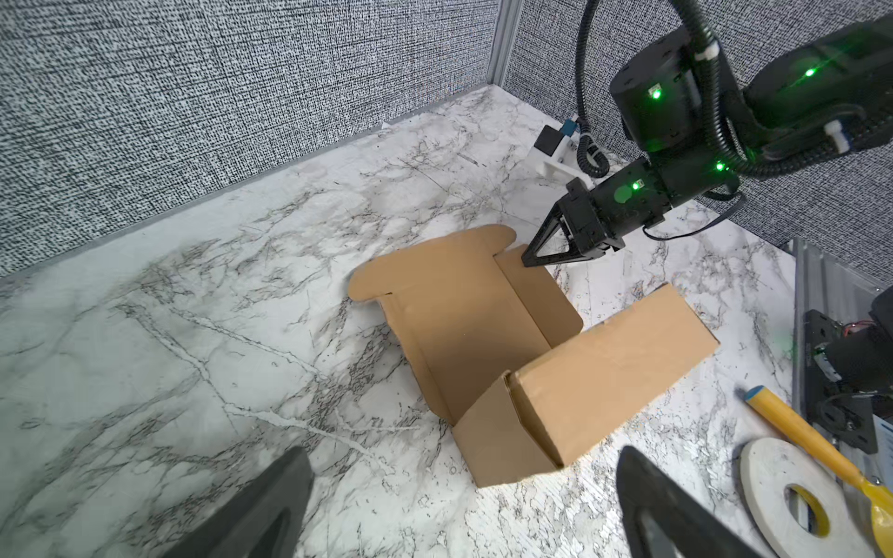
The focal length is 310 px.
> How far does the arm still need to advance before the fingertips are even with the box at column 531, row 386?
0.067 meters.
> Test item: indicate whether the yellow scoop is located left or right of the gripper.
Right.
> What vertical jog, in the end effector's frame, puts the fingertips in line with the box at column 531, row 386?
Down by 0.033 meters.
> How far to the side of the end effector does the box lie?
Right by 0.041 meters.
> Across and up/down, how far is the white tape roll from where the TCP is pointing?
Right by 0.334 meters, down by 0.214 meters.
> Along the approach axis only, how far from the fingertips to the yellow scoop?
0.199 meters.
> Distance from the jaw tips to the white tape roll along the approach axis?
0.144 meters.
